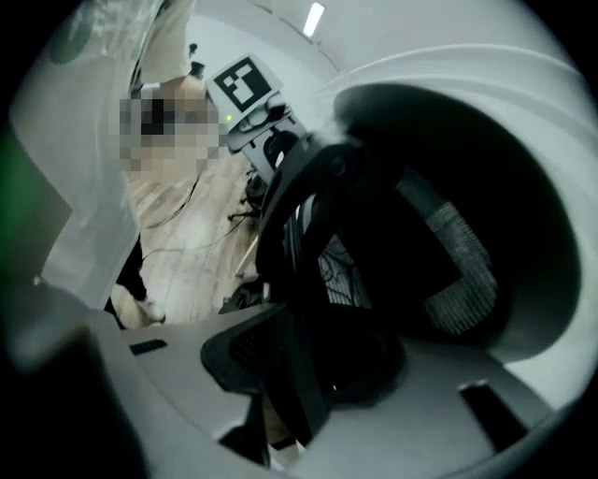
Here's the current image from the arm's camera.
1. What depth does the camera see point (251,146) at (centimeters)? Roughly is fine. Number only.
17
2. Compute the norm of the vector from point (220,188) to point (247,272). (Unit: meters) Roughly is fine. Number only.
1.14
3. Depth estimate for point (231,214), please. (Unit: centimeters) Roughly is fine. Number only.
138
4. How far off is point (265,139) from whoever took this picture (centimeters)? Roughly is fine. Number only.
17
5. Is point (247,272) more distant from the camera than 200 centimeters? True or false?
False
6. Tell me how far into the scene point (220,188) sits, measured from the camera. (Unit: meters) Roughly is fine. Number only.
1.55
